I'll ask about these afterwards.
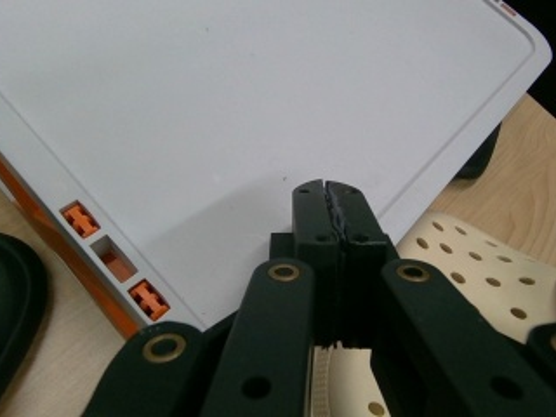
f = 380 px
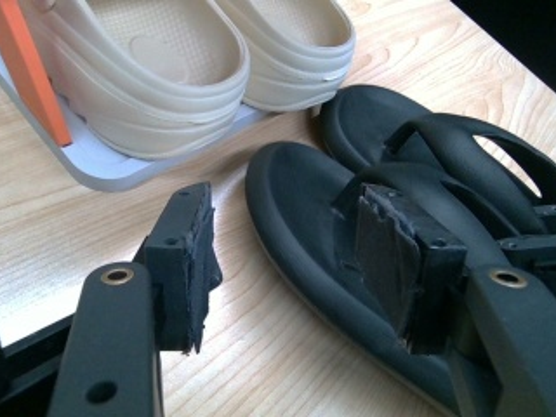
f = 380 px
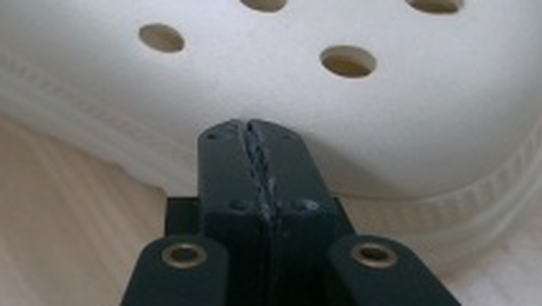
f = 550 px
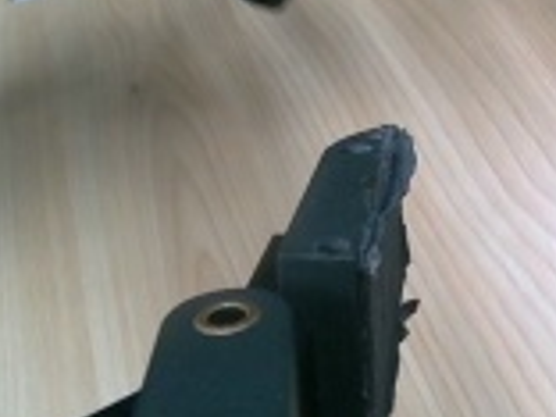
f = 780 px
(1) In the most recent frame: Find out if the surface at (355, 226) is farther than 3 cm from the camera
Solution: yes
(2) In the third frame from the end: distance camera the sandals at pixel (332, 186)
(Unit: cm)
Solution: About 23.1 cm.
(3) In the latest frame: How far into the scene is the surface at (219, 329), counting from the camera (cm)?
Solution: Close to 7.2 cm.
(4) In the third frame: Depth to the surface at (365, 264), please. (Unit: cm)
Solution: It's 7.3 cm away.
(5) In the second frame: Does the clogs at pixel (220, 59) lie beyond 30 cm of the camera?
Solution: no
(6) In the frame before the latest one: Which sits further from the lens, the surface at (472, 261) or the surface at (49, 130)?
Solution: The surface at (49, 130) is more distant.
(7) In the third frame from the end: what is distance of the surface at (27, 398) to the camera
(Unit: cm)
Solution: That's 5.7 cm.
